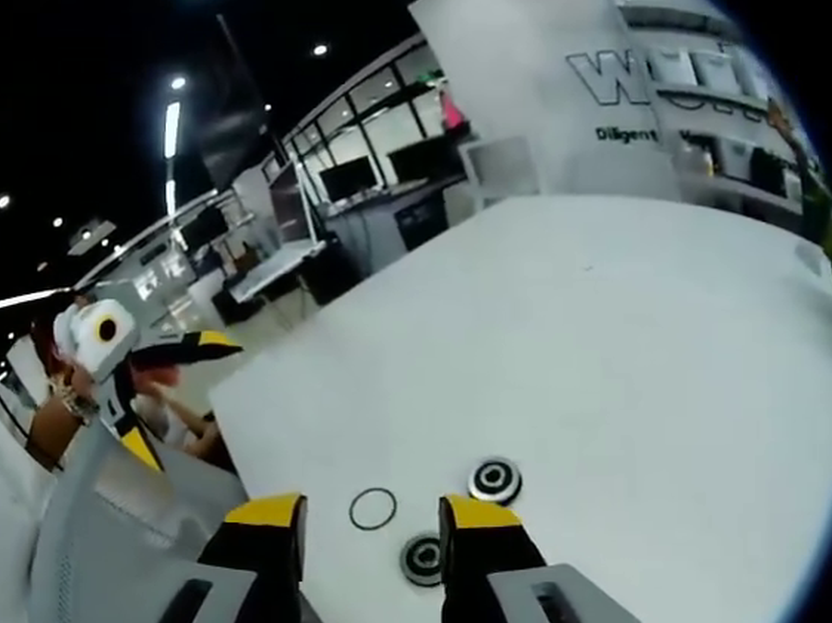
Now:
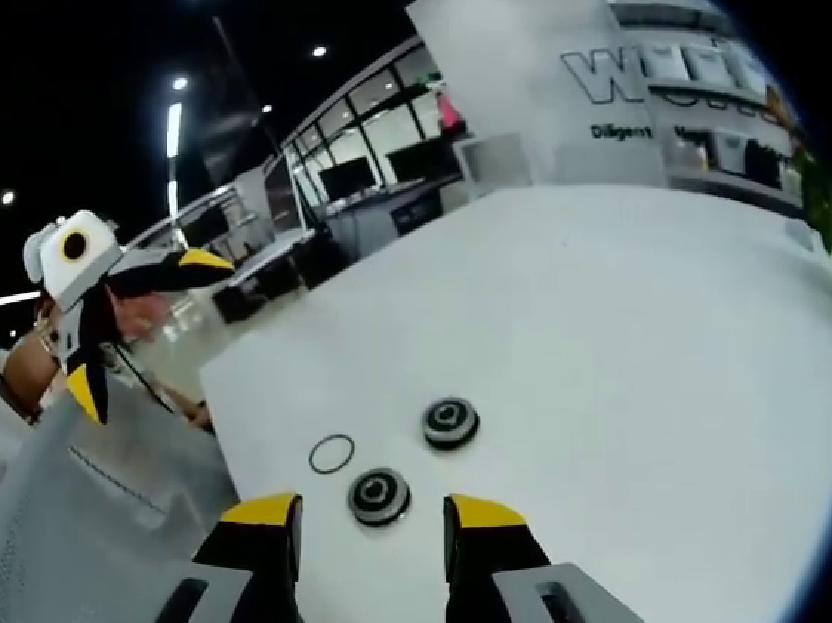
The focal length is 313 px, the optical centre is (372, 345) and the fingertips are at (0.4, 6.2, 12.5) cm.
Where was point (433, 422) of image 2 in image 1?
[479, 484]
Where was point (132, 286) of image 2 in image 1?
[151, 360]
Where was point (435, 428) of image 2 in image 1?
[483, 491]
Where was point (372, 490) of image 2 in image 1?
[424, 555]
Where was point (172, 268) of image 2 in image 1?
[191, 347]
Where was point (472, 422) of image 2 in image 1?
[517, 482]
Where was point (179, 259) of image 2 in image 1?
[198, 339]
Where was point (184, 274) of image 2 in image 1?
[202, 350]
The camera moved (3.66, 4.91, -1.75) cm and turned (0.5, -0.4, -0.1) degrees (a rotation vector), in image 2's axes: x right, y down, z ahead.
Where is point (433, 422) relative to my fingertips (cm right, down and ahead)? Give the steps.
In image 1: (479, 484)
Lens distortion: too large to triangulate
Estimated depth ≈ 22.8 cm
Right of the camera ≈ 4.6 cm
Down from the camera ≈ 5.8 cm
From the fingertips = (right, down, depth) - fingertips = (4.6, 5.8, 22.8) - (0.4, 6.2, 12.5) = (4.2, -0.4, 10.3) cm
Between the fingers? no
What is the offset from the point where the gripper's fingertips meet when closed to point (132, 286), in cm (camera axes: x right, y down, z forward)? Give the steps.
In image 1: (151, 360)
Lens distortion: too large to triangulate
Estimated depth ≈ 20.7 cm
Right of the camera ≈ -20.5 cm
Down from the camera ≈ -5.0 cm
From the fingertips = (right, down, depth) - fingertips = (-20.5, -5.0, 20.7) - (0.4, 6.2, 12.5) = (-20.9, -11.2, 8.2) cm
Between the fingers? no
